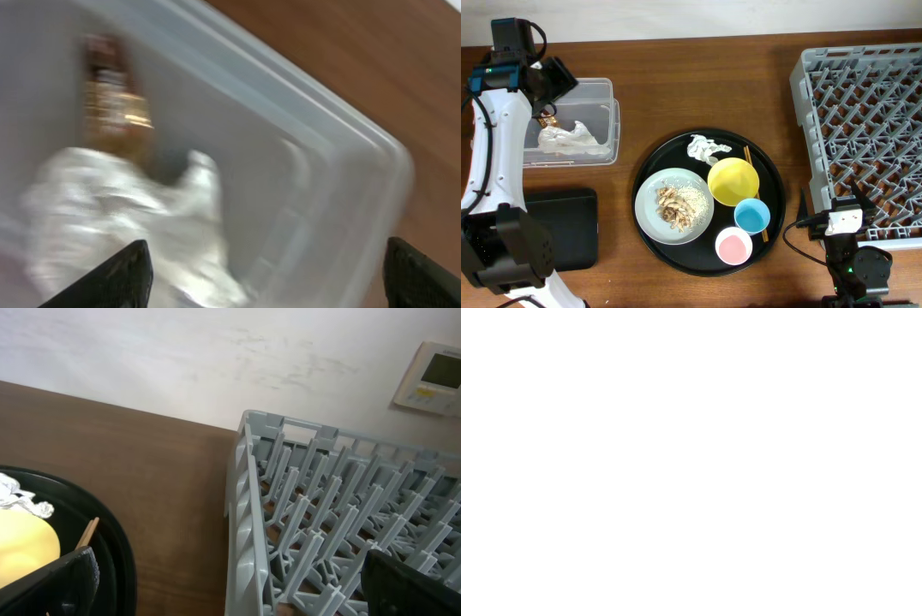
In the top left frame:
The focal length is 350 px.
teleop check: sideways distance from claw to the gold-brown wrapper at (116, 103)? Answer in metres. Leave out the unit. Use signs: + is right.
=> -0.110
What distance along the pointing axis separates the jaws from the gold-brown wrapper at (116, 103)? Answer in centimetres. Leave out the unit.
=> 16.1
